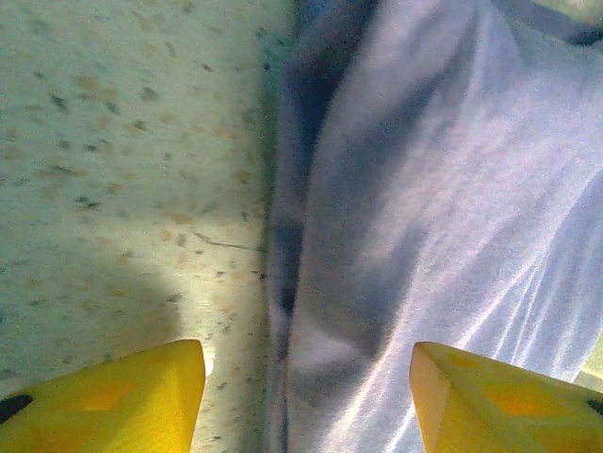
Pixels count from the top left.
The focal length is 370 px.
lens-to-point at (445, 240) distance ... 9.5 cm
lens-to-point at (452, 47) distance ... 7.9 cm
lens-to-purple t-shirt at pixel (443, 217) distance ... 9.2 cm
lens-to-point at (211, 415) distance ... 11.1 cm
